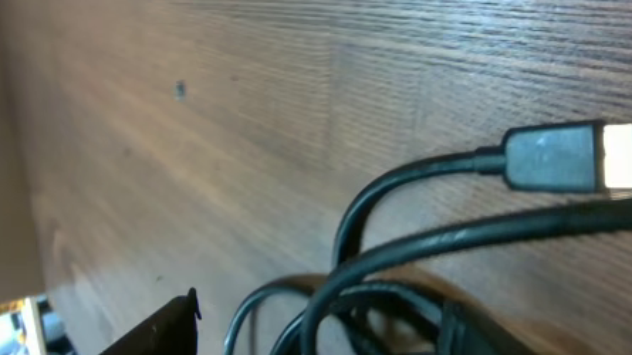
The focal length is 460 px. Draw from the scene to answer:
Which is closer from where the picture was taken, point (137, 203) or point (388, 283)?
point (388, 283)

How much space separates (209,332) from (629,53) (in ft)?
0.855

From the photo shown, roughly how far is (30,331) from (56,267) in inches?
68.01

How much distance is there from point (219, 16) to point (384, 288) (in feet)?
0.438

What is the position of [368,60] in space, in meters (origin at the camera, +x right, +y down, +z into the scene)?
(0.016, -0.037, 0.141)

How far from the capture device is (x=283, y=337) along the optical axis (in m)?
0.190

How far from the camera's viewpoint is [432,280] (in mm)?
143

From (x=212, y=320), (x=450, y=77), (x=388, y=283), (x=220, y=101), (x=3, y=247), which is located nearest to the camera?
(x=450, y=77)

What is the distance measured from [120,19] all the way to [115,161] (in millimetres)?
112

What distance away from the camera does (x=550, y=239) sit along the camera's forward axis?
0.111 m

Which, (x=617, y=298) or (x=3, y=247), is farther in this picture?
(x=3, y=247)

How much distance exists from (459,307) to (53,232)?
63.8 centimetres

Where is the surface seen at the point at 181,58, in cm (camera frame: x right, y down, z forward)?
(-6.9, -6.1, 23.4)

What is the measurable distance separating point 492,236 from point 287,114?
0.090 meters

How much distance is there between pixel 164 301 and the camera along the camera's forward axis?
0.332 m

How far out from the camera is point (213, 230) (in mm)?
249

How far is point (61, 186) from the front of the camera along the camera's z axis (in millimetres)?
506

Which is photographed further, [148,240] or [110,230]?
[110,230]

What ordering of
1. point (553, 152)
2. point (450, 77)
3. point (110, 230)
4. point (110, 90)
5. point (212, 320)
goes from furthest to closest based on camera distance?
point (110, 230) > point (110, 90) > point (212, 320) > point (450, 77) > point (553, 152)

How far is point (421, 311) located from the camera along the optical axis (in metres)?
0.145

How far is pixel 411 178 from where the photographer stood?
0.136m

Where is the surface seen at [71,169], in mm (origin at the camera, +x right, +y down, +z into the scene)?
(-241, -8, 457)

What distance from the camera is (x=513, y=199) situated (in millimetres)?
116
